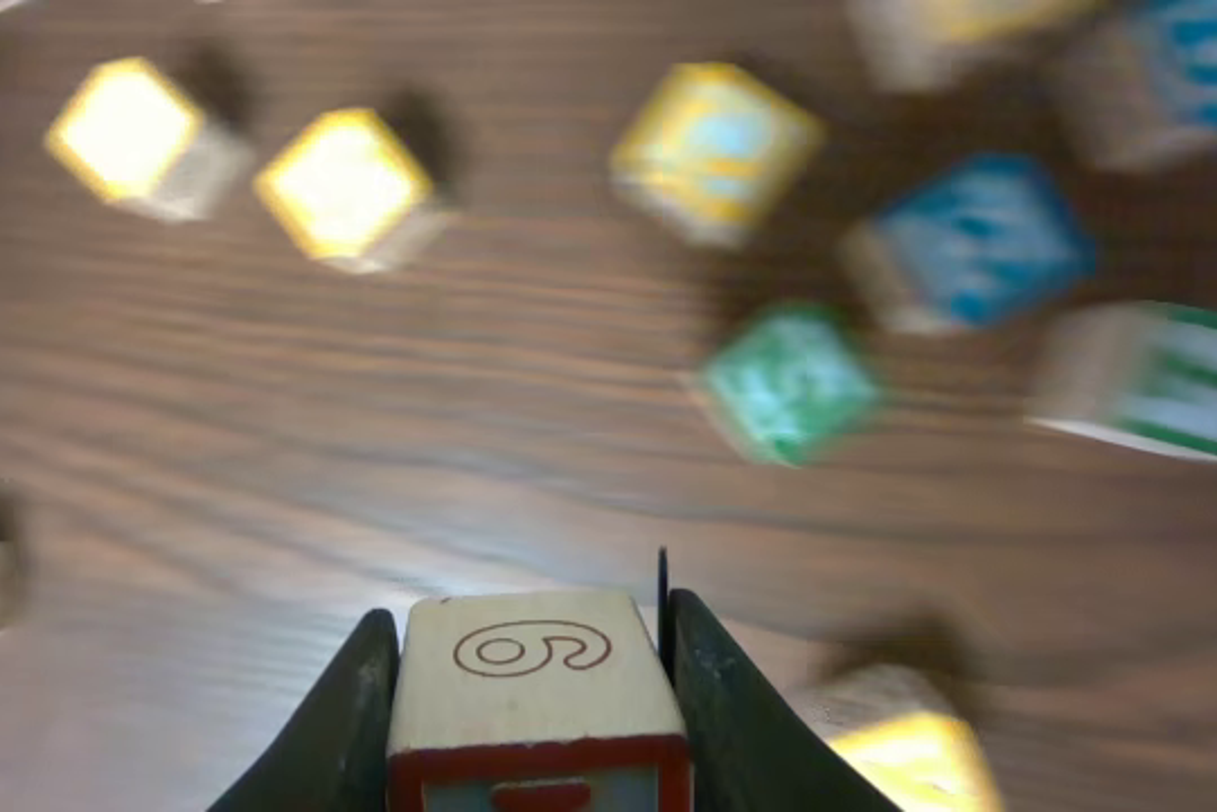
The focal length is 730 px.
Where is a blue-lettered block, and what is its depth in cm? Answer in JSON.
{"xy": [976, 249], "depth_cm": 16.3}
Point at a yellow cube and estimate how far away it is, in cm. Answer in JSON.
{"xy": [154, 156], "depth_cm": 20.2}
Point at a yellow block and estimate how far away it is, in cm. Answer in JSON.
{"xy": [341, 183], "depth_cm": 19.1}
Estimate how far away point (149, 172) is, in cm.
20.3
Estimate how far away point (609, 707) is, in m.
0.077
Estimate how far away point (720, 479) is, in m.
0.205
